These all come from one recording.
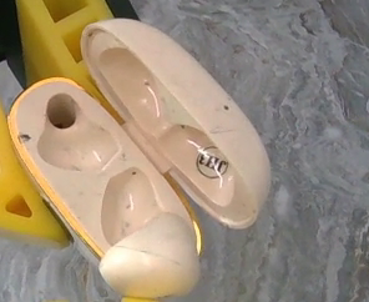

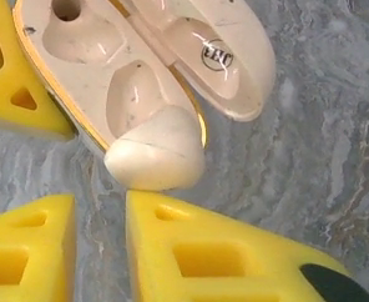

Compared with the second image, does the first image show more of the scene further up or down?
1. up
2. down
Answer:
1
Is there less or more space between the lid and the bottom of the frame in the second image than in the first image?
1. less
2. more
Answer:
2
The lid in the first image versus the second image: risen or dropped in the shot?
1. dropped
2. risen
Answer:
1
